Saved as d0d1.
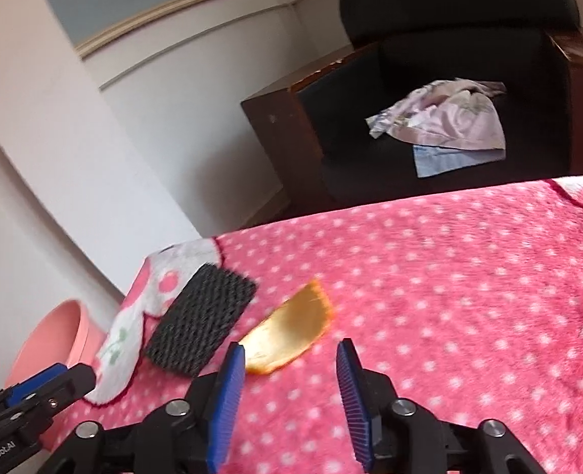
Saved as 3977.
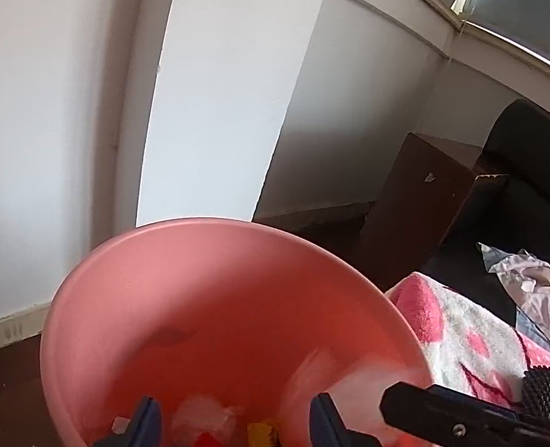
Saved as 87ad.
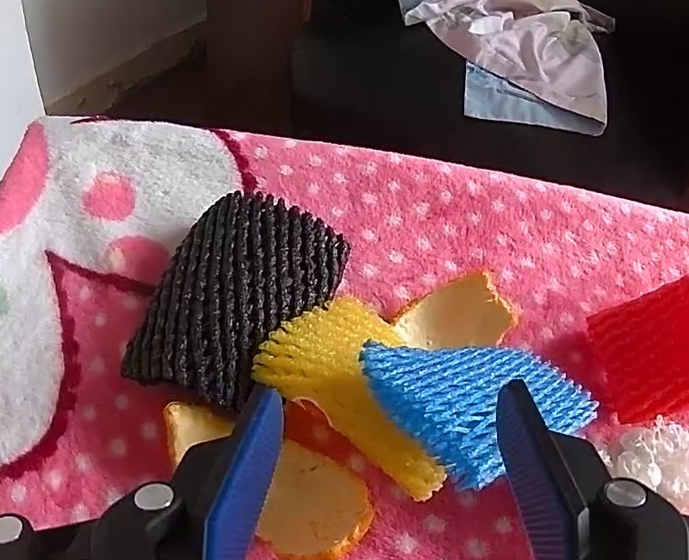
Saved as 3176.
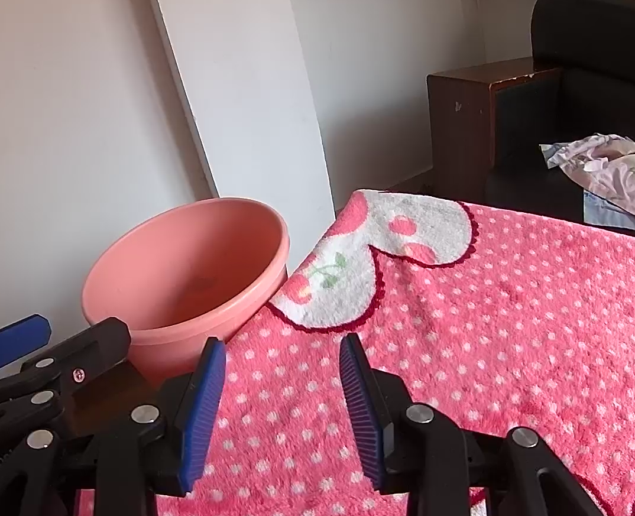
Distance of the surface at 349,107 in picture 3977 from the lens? Approximately 121.4 centimeters
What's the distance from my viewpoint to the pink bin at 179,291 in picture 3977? Approximately 28.8 centimeters
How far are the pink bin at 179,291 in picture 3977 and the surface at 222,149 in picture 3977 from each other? Approximately 40.8 centimeters
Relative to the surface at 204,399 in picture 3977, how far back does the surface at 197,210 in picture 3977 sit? Approximately 35.1 centimeters
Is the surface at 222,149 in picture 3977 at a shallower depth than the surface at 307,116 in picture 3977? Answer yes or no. Yes
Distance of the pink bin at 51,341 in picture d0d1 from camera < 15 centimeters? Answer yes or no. No
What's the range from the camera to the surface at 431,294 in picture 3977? Approximately 33.7 centimeters
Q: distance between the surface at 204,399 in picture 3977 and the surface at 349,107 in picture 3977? Approximately 108.5 centimeters
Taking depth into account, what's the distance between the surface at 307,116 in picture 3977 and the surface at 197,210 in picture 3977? Approximately 56.9 centimeters
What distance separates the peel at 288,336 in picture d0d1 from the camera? Approximately 19.8 centimeters
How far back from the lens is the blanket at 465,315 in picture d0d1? Approximately 16.0 centimeters
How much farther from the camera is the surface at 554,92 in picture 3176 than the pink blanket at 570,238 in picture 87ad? 53.5 centimeters
